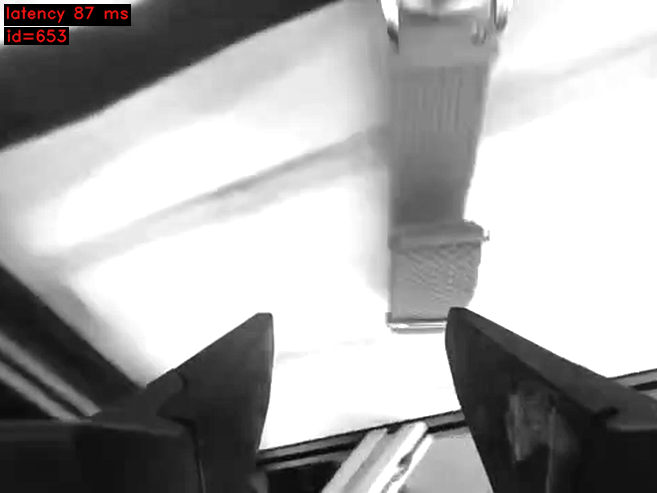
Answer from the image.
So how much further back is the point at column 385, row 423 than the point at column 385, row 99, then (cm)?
Something like 10.9 cm.
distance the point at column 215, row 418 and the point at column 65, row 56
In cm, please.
My estimate is 10.5 cm.
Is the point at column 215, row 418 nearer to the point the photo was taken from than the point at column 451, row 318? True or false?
True.
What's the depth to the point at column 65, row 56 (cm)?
It's roughly 11.6 cm from the lens.
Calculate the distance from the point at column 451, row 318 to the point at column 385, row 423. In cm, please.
About 14.9 cm apart.
